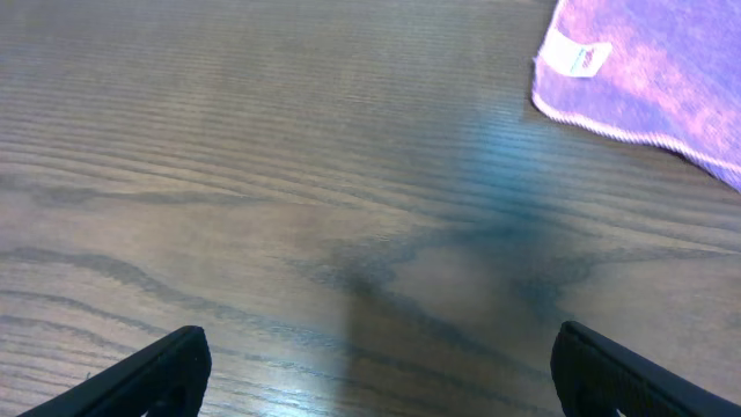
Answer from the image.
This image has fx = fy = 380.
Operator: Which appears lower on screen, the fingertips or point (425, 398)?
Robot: Point (425, 398) is lower in the picture.
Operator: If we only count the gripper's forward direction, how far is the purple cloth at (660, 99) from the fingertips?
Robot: That'd be 16.3 centimetres.
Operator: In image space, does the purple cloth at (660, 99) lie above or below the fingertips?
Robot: In the image, the purple cloth at (660, 99) is above the fingertips.
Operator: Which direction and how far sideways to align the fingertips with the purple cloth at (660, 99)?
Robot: Around 17.6 centimetres right.
